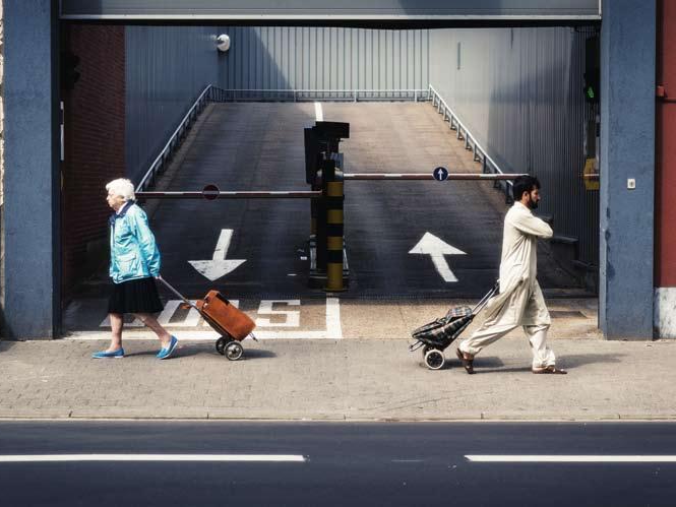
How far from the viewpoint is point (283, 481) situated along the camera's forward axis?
714 centimetres

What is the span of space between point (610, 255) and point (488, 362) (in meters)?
2.00

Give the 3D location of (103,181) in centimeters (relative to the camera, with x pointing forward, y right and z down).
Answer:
(1760, -319, -98)

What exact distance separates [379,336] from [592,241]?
390 centimetres

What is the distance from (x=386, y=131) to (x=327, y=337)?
71.3 ft

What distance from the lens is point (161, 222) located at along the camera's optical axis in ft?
71.1

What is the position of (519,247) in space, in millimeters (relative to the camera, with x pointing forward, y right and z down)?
(11123, 1560, -52)

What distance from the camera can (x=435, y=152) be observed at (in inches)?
1199

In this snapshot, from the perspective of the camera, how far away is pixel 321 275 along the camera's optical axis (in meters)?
16.2

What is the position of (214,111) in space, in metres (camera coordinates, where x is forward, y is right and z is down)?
(38.95, -3.70, -4.28)

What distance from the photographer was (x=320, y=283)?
16.2m

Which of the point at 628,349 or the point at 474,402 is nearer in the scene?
the point at 474,402

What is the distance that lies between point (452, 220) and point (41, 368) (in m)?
11.4

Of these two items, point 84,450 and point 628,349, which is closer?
point 84,450

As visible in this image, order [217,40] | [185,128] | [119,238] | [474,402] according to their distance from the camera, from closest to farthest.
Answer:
[474,402] → [119,238] → [185,128] → [217,40]

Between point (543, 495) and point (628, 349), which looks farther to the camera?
point (628, 349)

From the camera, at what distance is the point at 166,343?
11931 mm

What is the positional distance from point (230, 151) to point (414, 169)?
5.14 m

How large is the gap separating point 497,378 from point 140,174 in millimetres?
12797

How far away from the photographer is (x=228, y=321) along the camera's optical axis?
11809 millimetres

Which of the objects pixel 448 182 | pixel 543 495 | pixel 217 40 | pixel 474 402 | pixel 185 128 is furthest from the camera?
pixel 217 40

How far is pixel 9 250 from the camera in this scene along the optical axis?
507 inches

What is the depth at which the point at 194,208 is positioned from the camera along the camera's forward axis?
2326 centimetres
